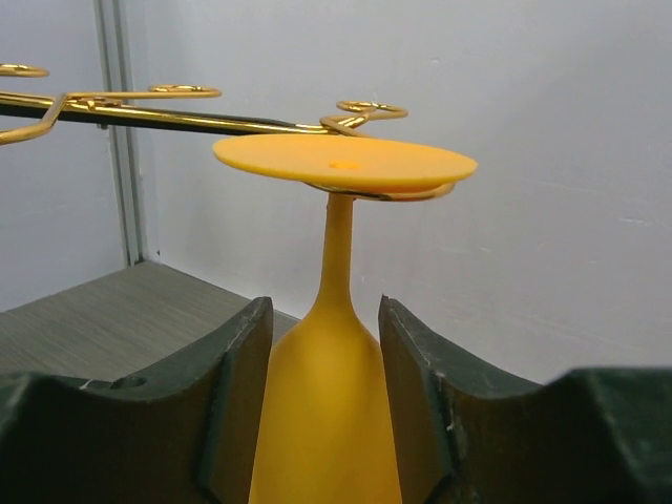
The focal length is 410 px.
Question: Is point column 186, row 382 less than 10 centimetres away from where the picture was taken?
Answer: yes

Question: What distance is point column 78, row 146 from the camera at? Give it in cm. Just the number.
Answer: 60.3

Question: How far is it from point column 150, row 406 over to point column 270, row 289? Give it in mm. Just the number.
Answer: 557

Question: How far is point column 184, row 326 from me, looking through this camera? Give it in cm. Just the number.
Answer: 52.4

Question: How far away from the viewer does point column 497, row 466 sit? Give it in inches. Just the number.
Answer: 2.1

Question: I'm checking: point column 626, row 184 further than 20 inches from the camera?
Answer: no

